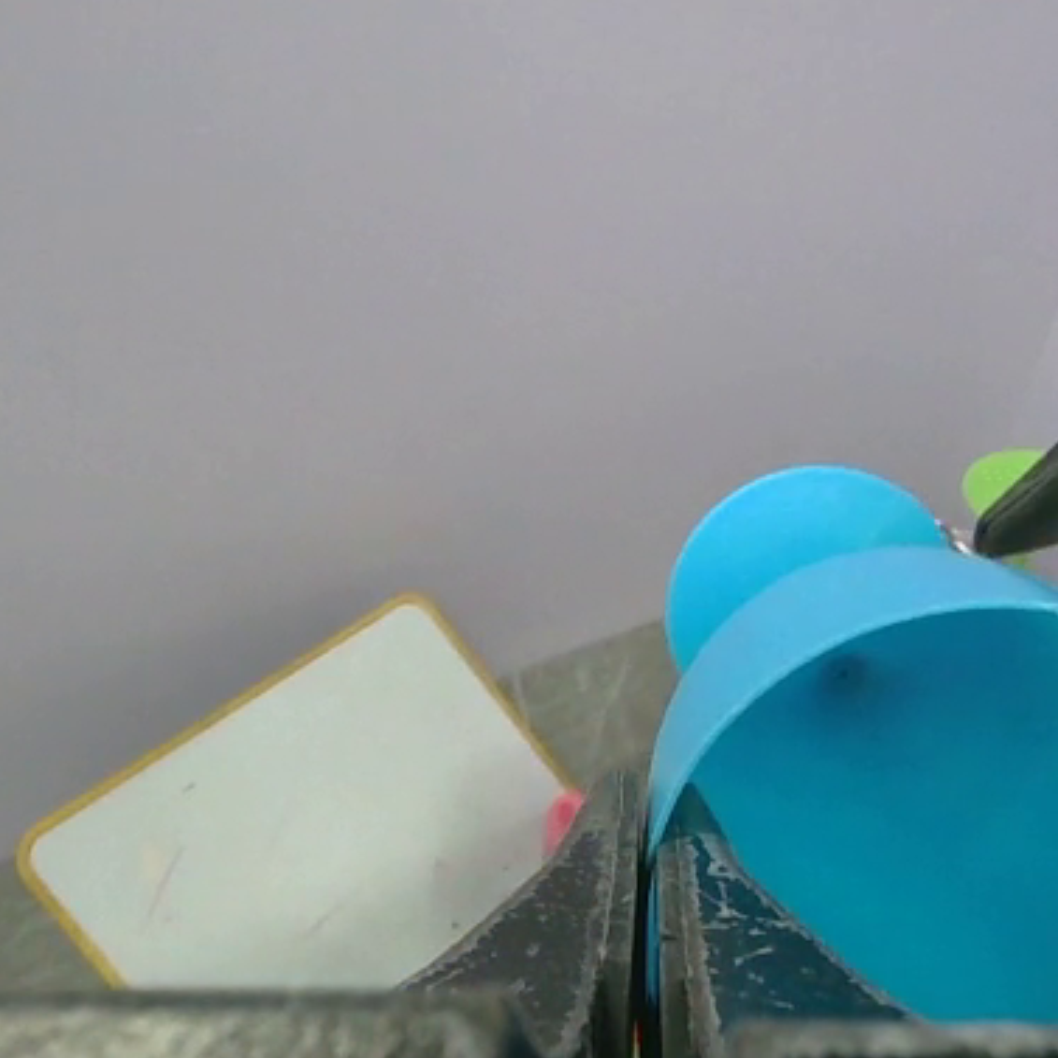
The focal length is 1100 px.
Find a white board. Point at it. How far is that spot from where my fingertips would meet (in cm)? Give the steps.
Where the fingertips would meet: at (671, 800), depth ≈ 14.9 cm
White board: at (349, 815), depth ≈ 67.3 cm
Ahead = object depth − fingertip depth = 67.3 − 14.9 = 52.4 cm
Right of the fingertips ≈ -19.3 cm
Down from the fingertips ≈ 7.6 cm
Distance = √(ahead² + right² + down²) = √(52.4² + (-19.3)² + 7.6²) = 56.4 cm
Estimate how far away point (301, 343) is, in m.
0.622
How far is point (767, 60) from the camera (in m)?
0.670
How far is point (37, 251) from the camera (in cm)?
51.6
